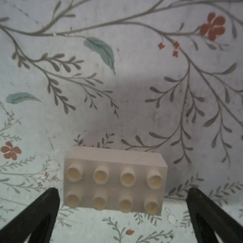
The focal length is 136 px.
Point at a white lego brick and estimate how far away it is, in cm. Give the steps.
Pixel: (114, 180)
Edges: (63, 176), (165, 184)
Size in pixels = √((165 − 63)² + (184 − 176)²) = 102 px
Physical size ≈ 6.2 cm
Depth = focal length × physical size ÷ size in pixels = 136 × 6.2 ÷ 102 = 8.3 cm
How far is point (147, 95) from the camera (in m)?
0.096
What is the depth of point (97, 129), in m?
0.100
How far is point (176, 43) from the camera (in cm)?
9.1
